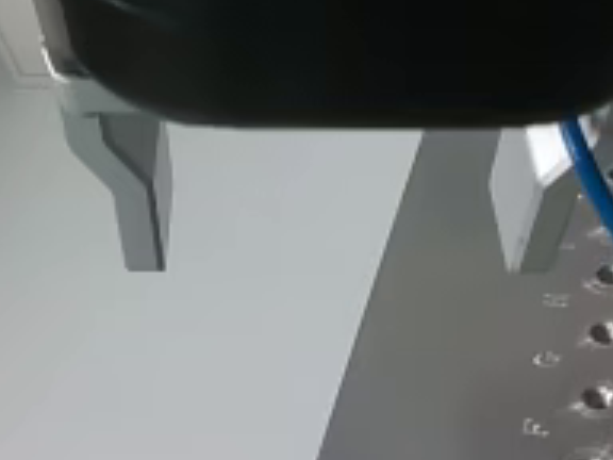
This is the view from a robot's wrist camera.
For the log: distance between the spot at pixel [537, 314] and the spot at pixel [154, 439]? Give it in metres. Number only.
0.90
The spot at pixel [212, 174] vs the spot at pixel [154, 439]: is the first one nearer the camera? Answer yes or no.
No.
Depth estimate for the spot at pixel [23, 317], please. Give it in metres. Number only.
1.27
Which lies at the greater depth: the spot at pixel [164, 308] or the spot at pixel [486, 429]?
spot at pixel [164, 308]
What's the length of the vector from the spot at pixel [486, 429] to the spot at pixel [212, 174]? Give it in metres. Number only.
1.19
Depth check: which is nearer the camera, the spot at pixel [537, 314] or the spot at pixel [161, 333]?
spot at pixel [537, 314]
